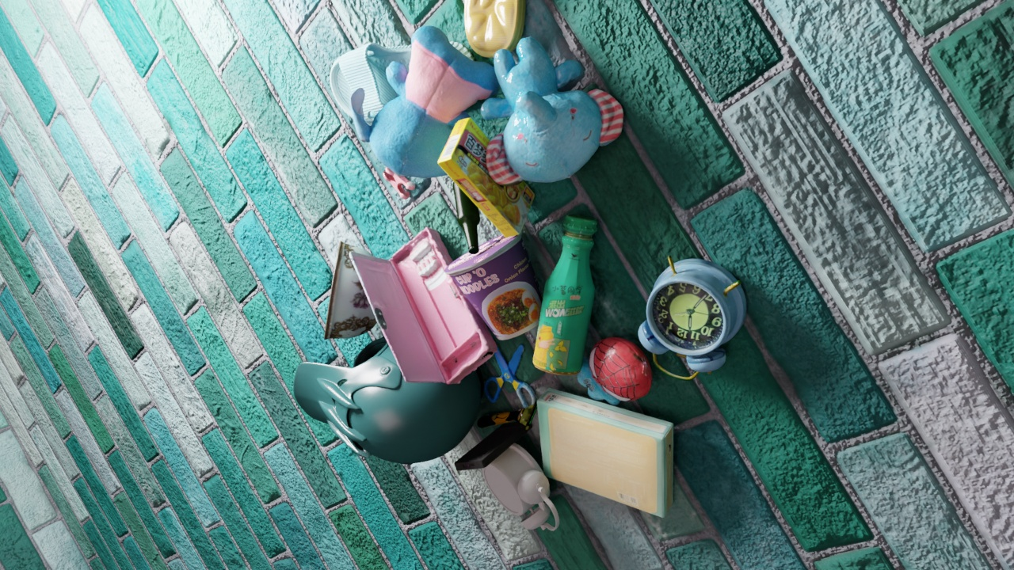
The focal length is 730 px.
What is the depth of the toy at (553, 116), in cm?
89.6
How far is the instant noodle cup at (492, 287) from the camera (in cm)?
100.9
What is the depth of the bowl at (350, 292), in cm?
117.0
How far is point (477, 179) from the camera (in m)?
0.93
